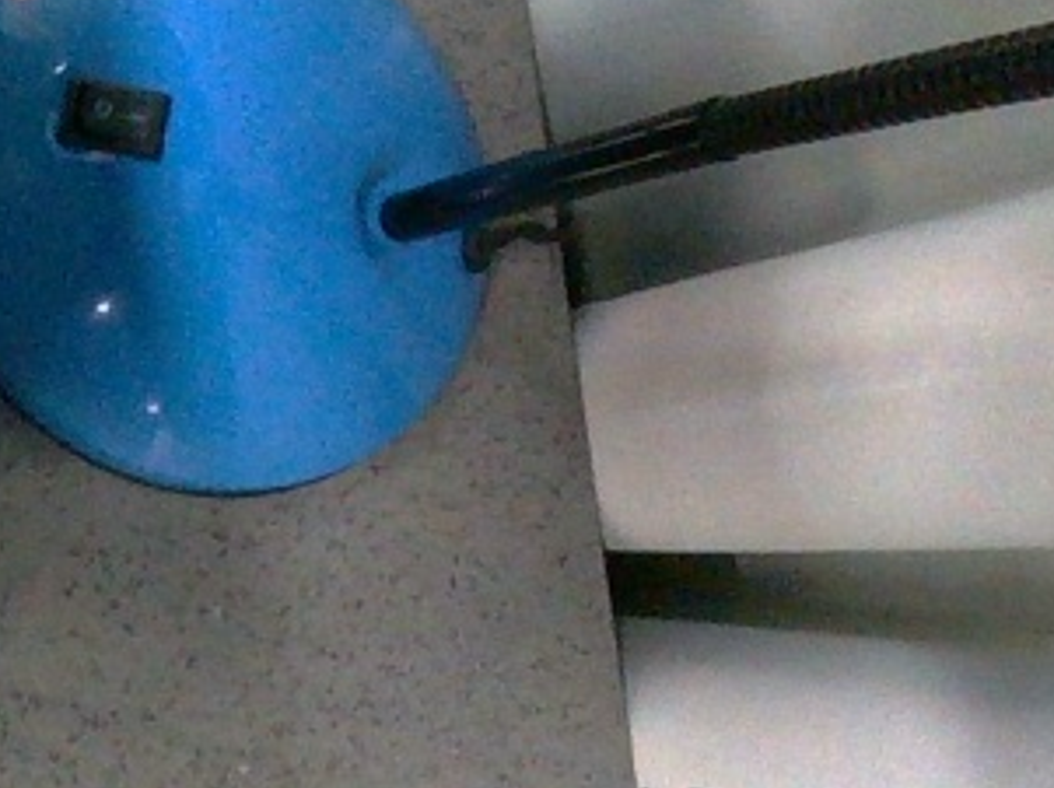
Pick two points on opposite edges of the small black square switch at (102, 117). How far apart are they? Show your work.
Real span ≈ 2.1 cm
Opposite edges: (60, 110), (167, 129)
Span in the image = √((167 − 60)² + (129 − 110)²) = 109 px
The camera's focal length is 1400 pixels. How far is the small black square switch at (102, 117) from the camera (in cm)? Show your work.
Distance from the camera = focal length × real span ÷ span in the image = 1400 × 2.1 ÷ 109 = 27.0 cm
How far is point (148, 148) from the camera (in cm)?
28.8
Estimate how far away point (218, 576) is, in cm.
33.3
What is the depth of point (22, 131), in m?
0.290
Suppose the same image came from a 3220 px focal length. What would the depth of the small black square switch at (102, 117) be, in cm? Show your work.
Distance from the camera = focal length × real span ÷ span in the image = 3220 × 2.1 ÷ 109 = 62.0 cm
